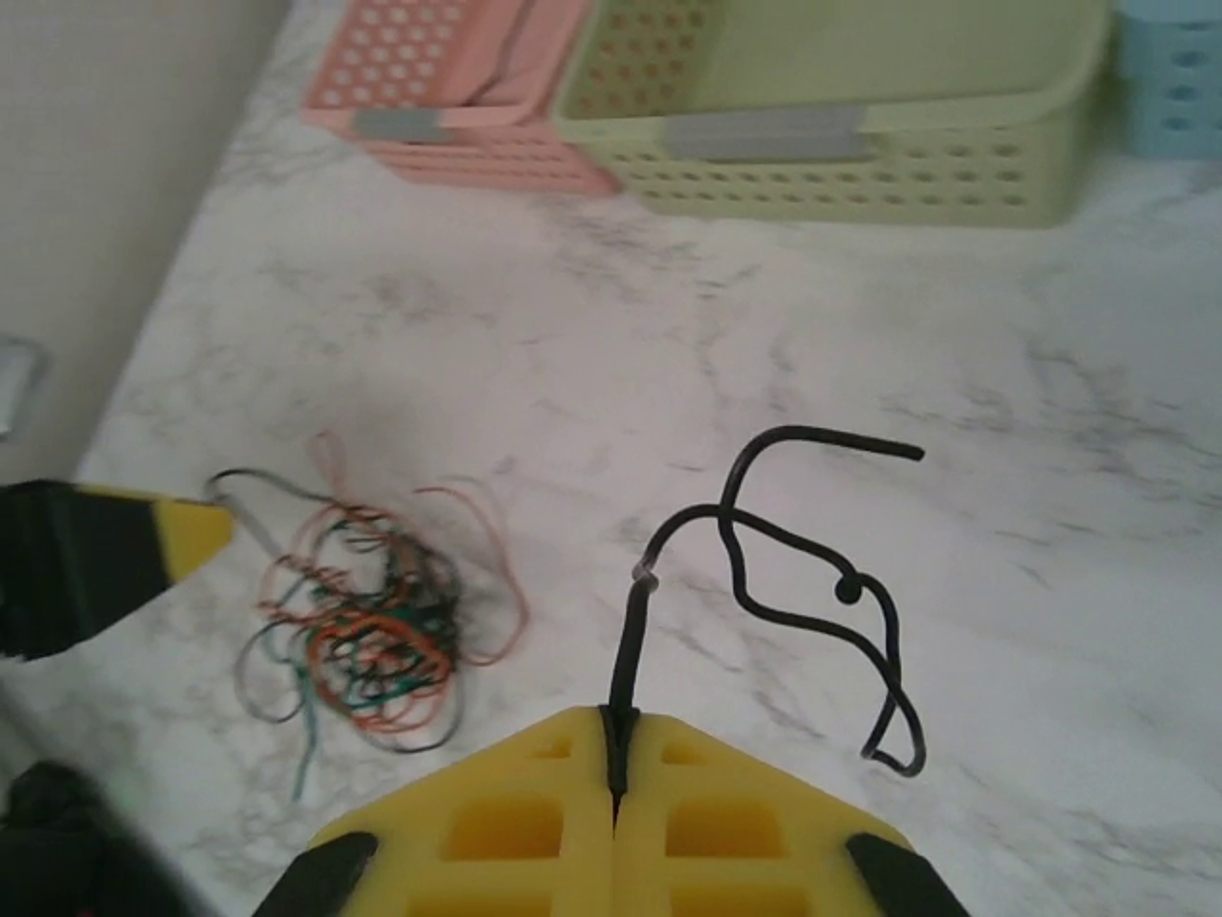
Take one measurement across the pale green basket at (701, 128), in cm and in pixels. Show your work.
True size ≈ 20.5 cm
Edges: (552, 113), (1089, 113)
Size in the image = 1089 - 552 = 537 px
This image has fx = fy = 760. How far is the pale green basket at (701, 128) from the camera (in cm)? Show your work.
Distance = focal length * true size / size in the image = 760 * 20.5 / 537 = 29.0 cm
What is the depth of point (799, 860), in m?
0.060
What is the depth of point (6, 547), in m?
0.273
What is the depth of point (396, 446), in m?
0.443
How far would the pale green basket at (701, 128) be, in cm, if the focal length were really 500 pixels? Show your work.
Distance = focal length * true size / size in the image = 500 * 20.5 / 537 = 19.1 cm
